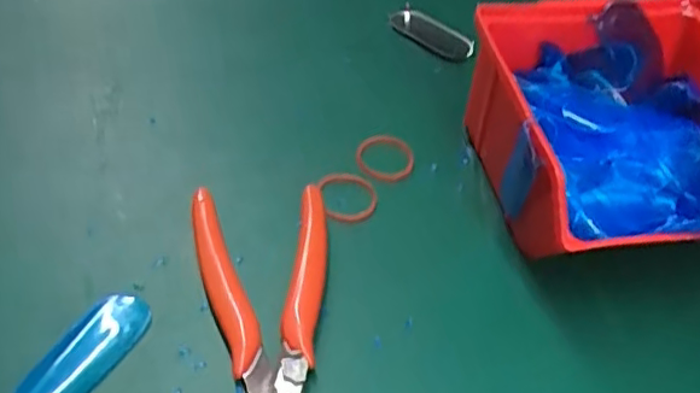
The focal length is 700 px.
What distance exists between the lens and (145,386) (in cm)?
25.4

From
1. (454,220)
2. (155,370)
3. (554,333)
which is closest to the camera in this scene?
(155,370)

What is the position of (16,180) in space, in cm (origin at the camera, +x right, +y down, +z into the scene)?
(-16.7, -0.8, 34.9)

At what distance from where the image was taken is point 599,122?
33.5 cm

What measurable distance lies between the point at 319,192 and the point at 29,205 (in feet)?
0.475

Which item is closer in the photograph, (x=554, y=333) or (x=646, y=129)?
(x=554, y=333)

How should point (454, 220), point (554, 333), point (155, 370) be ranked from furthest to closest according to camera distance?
point (454, 220) → point (554, 333) → point (155, 370)

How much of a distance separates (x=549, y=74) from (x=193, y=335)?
0.692ft

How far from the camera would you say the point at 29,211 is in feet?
1.108

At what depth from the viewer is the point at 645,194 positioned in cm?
30.8

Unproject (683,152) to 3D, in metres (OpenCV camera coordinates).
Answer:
(0.150, -0.020, 0.312)

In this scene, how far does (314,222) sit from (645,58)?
19.9 centimetres

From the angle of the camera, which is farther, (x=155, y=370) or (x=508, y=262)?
(x=508, y=262)

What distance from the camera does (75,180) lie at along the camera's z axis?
1.101ft

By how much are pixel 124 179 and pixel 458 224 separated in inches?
6.23

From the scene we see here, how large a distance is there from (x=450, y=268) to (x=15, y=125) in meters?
0.239

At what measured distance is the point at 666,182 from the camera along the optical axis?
308mm

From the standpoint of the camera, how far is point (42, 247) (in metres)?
0.323

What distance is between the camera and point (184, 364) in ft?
0.857

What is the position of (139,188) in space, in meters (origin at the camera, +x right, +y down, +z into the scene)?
(-0.098, -0.004, 0.323)

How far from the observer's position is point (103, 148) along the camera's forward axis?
35.4 cm

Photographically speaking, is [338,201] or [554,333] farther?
[338,201]

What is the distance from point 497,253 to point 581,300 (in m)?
0.041
